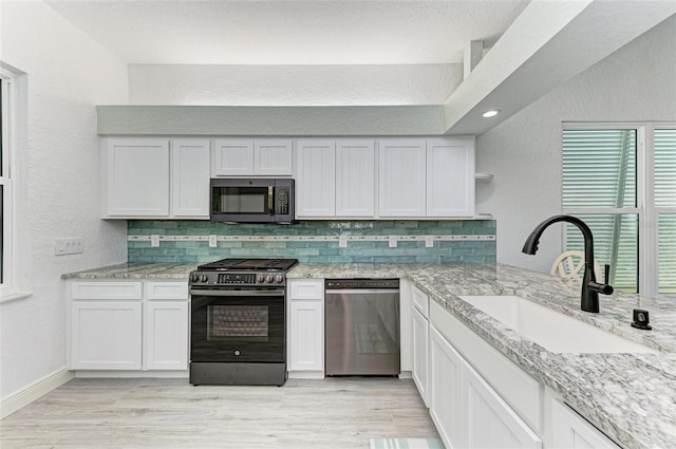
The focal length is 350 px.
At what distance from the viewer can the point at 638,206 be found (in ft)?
11.9

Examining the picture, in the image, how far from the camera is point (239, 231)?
3.53 m

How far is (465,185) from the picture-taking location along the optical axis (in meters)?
3.20

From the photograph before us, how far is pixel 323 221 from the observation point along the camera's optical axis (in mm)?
3516

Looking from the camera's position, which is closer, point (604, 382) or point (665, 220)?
point (604, 382)

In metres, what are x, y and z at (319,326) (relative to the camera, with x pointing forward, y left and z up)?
(2.81, 0.15, -0.83)

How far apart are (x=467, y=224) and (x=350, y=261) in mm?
1253

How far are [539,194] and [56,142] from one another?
435 centimetres

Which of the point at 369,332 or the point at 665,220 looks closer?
the point at 369,332

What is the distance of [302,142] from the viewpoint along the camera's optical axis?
3.20 meters

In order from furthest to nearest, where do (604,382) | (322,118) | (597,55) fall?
(322,118) → (597,55) → (604,382)

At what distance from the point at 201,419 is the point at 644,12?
3.05 m

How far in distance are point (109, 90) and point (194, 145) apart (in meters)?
1.01

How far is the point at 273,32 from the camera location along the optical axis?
115 inches

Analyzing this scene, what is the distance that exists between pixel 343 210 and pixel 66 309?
95.0 inches

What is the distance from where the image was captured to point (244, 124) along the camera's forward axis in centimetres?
316

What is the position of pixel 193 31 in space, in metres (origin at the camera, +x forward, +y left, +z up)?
(2.91, 1.21, 1.63)

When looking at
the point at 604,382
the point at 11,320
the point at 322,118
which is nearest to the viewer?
the point at 604,382

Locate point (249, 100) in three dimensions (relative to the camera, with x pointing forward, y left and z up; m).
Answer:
(3.58, 0.91, 1.28)

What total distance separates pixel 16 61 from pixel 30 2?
0.47 m

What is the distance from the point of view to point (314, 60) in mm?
3453

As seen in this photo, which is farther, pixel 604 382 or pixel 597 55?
pixel 597 55

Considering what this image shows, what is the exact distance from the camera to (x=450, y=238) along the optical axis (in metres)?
3.52
